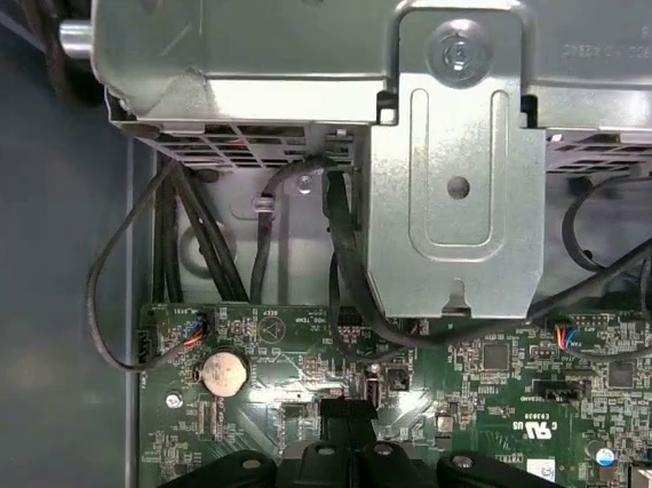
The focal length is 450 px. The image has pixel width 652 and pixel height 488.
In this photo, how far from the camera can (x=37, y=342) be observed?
13.4 cm

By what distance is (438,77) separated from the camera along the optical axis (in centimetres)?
12.4

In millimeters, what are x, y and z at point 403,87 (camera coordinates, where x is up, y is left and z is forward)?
(43, -21, 124)

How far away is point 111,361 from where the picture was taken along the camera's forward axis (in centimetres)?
17.0

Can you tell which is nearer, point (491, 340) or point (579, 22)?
point (579, 22)

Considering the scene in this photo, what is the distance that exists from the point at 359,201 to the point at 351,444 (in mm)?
69

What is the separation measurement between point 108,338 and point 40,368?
4.5 cm

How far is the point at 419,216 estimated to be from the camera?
0.124 metres

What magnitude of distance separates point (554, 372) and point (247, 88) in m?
0.184

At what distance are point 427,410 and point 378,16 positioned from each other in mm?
166

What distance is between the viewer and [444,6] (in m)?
0.123

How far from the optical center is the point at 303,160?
0.602 feet

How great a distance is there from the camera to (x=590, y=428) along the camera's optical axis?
209 millimetres

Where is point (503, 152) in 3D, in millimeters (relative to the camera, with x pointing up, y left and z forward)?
(25, -49, 124)

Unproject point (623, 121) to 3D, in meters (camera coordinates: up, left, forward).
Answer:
(0.035, -0.084, 0.127)

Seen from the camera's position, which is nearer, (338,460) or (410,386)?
(338,460)

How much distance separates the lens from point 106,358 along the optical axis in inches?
6.61

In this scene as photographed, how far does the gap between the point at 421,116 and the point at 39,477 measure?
15.7cm

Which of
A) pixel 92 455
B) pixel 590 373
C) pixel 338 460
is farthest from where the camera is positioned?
pixel 590 373

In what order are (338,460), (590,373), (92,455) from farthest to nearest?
1. (590,373)
2. (92,455)
3. (338,460)

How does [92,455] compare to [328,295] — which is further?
[328,295]

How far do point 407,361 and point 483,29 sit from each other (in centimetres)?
14.1

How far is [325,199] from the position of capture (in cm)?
14.4
